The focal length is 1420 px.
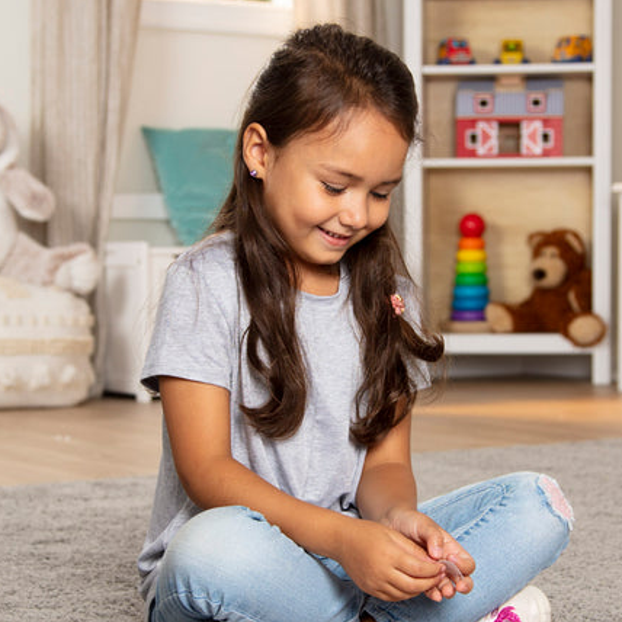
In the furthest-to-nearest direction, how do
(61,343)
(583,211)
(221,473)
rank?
(583,211)
(61,343)
(221,473)

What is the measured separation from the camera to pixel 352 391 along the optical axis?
132cm

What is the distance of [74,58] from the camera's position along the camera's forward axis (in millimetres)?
4048

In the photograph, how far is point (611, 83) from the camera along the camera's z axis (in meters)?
4.46

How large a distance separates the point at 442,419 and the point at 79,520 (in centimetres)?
152

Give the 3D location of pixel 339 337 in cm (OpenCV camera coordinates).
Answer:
(3, 3, 132)

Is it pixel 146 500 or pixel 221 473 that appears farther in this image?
pixel 146 500

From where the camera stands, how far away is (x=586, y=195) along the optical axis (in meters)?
4.63

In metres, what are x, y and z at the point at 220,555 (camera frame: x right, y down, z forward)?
(-0.07, 0.20, 1.13)

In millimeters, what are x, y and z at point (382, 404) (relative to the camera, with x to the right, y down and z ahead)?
(67, 87, 1311)

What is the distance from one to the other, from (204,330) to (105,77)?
9.74 ft

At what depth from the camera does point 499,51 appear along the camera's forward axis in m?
4.69

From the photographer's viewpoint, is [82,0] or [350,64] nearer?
[350,64]

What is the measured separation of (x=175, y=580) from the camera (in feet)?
3.77

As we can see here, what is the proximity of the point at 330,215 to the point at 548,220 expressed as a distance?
351cm

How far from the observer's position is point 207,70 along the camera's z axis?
4.46 meters

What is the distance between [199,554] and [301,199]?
0.32m

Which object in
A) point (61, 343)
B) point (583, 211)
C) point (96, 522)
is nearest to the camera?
point (96, 522)

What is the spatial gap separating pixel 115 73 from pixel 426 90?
109 centimetres

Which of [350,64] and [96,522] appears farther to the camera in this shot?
[96,522]

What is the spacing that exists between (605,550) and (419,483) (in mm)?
543

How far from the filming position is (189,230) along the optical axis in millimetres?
4191

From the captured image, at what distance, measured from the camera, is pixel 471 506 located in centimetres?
134
